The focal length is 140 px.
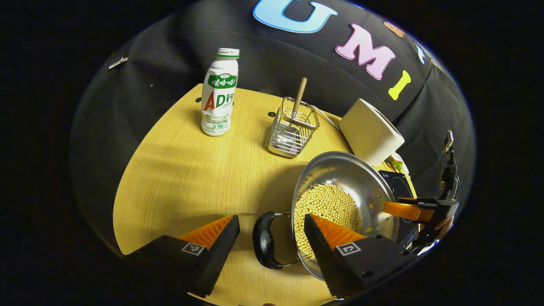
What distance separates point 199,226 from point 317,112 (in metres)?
0.579

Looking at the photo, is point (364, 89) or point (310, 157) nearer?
point (310, 157)

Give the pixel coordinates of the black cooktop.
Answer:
(397,180)

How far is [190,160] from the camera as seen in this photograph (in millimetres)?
208

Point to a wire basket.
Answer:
(293, 131)

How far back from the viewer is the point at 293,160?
0.299 m

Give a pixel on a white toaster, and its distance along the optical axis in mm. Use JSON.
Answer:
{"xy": [369, 130], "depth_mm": 342}

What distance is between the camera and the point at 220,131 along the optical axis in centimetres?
25.5

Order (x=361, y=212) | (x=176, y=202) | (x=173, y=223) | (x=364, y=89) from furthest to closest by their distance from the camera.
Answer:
(x=364, y=89) → (x=361, y=212) → (x=176, y=202) → (x=173, y=223)

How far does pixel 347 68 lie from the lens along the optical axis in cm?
45.3

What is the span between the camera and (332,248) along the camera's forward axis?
0.071m

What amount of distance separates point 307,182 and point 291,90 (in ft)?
1.671

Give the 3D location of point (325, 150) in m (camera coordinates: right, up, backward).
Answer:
(0.141, 0.018, -0.370)

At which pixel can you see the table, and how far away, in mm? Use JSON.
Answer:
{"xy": [191, 170], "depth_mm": 197}

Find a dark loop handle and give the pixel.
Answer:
[264, 240]

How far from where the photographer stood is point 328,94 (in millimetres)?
591

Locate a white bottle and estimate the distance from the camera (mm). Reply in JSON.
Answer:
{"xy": [219, 93], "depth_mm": 183}

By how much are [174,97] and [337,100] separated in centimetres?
78.9

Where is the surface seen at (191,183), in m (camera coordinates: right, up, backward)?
(-0.131, -0.050, -0.183)

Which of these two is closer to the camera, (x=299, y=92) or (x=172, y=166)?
(x=172, y=166)

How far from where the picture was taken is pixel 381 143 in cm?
30.3

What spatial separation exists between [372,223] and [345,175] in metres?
0.156

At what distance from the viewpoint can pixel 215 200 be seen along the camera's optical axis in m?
0.183
